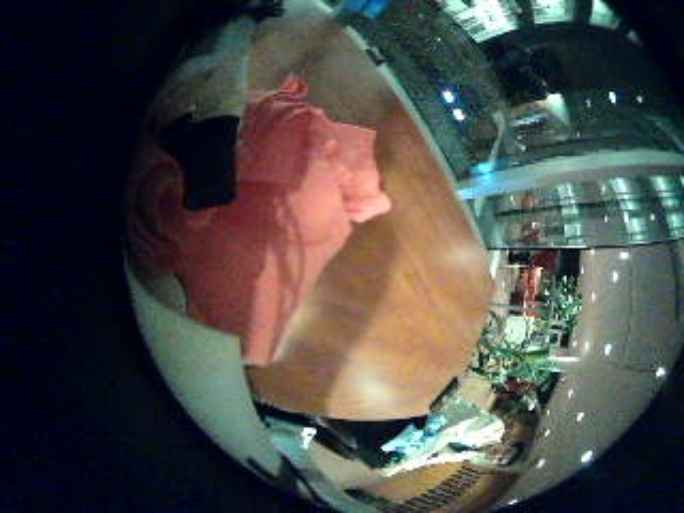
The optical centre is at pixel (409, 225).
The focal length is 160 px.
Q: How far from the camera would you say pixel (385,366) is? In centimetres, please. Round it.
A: 25 cm.
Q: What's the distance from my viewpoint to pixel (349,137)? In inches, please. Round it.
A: 9 in.
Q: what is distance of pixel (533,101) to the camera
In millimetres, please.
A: 507 mm.
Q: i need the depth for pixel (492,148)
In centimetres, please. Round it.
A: 77 cm.
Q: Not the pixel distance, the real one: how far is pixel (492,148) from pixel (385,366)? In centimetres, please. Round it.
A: 101 cm.
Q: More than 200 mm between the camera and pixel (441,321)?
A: Yep.
